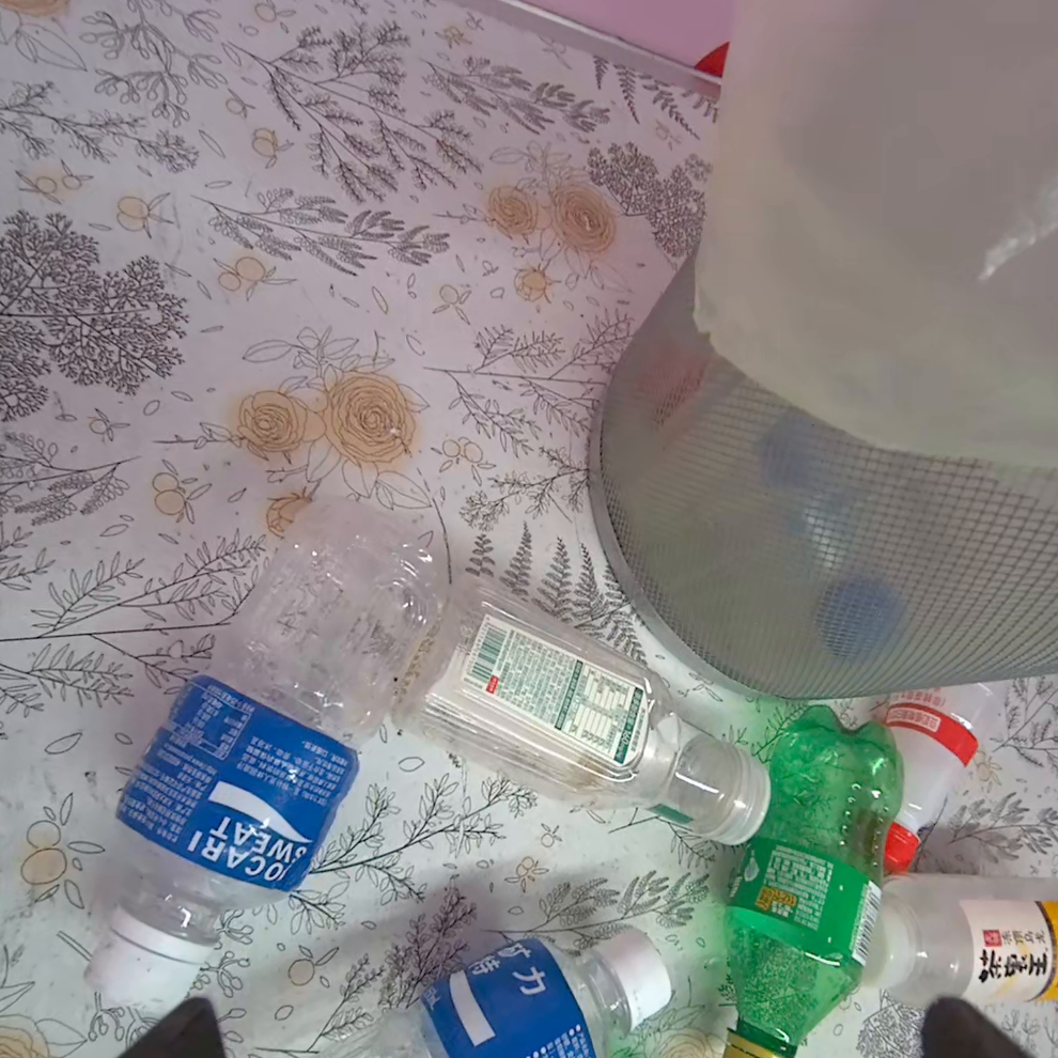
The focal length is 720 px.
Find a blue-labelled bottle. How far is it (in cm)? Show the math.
Position in the image: (249, 766)
Endpoints: (171, 711), (338, 804)
Size in pixels = √((338 − 171)² + (804 − 711)²) = 191 px
Physical size ≈ 5.9 cm
Depth = focal length × physical size / size in pixels = 720 × 5.9 / 191 = 22.2 cm
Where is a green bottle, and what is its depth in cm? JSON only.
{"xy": [805, 896], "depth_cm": 30.6}
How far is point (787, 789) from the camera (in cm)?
33.9
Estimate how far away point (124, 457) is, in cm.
28.2
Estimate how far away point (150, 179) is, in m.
0.307
